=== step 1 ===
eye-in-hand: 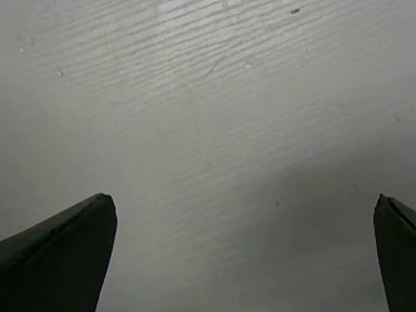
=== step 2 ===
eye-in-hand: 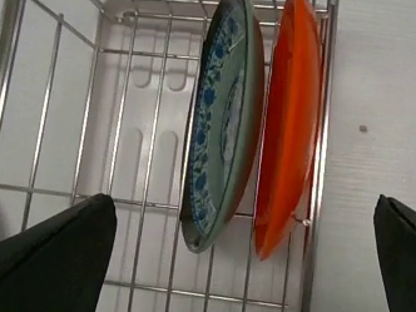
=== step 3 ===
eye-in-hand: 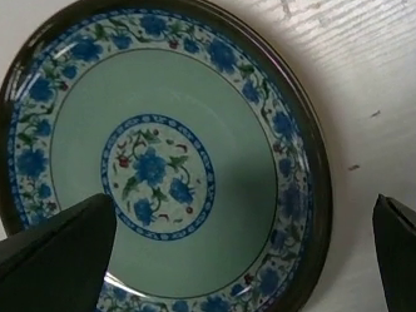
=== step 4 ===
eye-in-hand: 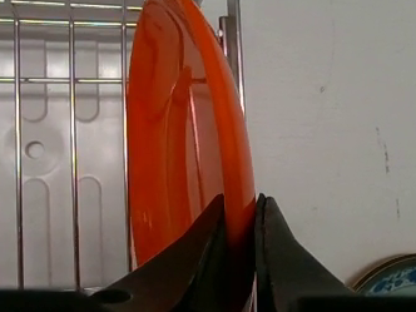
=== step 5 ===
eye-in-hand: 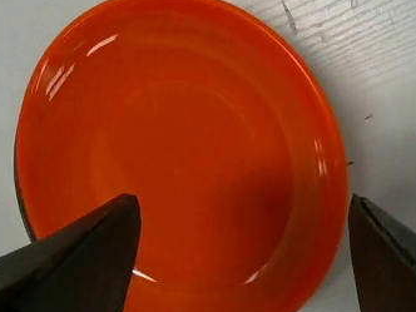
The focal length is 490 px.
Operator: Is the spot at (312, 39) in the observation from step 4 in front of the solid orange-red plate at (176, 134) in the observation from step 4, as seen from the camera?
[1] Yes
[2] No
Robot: [2]
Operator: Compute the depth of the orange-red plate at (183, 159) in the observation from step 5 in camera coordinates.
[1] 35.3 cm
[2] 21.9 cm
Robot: [2]
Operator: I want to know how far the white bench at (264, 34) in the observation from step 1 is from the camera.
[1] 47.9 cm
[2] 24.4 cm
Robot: [2]
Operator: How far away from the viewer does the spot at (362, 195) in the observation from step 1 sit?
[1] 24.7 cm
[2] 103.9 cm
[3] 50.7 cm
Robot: [1]
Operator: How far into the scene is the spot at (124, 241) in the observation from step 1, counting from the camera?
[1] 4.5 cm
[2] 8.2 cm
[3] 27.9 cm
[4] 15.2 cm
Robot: [3]
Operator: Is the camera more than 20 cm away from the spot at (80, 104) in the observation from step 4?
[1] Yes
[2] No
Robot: [1]
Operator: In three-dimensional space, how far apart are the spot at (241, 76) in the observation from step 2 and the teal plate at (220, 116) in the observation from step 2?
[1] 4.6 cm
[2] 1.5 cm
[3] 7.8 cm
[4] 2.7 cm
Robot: [1]
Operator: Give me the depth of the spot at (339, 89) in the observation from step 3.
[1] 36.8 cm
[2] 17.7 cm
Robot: [2]
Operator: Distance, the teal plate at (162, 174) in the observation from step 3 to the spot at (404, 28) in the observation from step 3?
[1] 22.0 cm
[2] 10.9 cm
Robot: [2]
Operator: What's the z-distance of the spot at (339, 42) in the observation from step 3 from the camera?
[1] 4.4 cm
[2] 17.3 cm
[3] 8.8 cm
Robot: [2]
